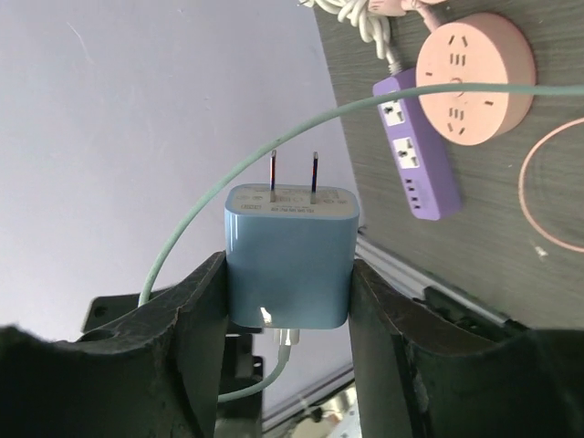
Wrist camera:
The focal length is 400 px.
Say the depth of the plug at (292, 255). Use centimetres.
12.3 centimetres
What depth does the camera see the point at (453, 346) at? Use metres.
0.067 metres
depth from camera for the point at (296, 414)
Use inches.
28.1 inches
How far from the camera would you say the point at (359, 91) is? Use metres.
0.514 metres
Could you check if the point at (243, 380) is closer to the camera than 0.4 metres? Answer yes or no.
Yes
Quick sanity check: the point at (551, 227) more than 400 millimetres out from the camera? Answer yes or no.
No
